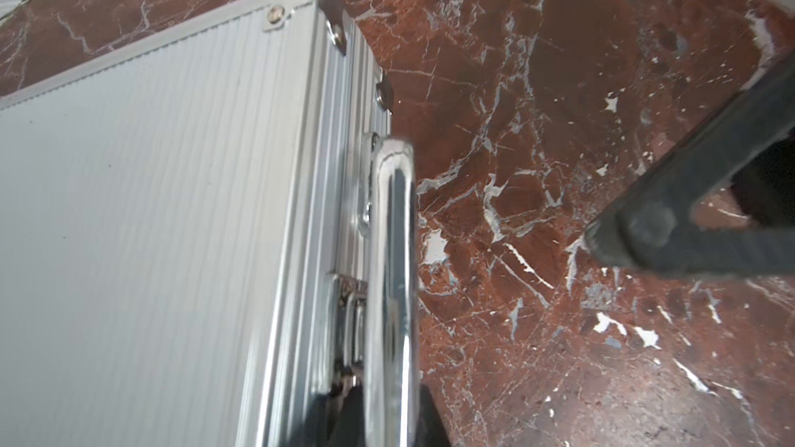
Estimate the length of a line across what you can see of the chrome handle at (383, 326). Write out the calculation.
Actual size: about 1.1 cm
Edge pixels: (364, 326), (417, 326)
Size in pixels = 417 - 364 = 53 px
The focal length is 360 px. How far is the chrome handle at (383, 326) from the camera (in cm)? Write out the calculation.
Depth = focal length * actual size / size in pixels = 360 * 1.1 / 53 = 7.5 cm
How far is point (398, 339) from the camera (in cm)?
7.3
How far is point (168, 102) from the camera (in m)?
0.12
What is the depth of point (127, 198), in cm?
11.4
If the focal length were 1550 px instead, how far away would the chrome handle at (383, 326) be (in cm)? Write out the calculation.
Depth = focal length * actual size / size in pixels = 1550 * 1.1 / 53 = 32.2 cm
